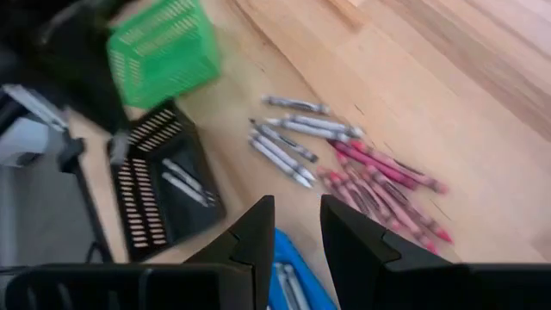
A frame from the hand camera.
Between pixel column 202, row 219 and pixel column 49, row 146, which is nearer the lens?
pixel column 202, row 219
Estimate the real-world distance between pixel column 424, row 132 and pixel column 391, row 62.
8.0 cm
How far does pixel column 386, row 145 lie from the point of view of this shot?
26.5 cm
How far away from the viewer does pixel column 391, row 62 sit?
28.0 cm
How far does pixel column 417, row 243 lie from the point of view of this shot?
23.6 cm
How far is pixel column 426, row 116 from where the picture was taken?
25.7 cm
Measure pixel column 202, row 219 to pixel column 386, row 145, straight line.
21.3 cm
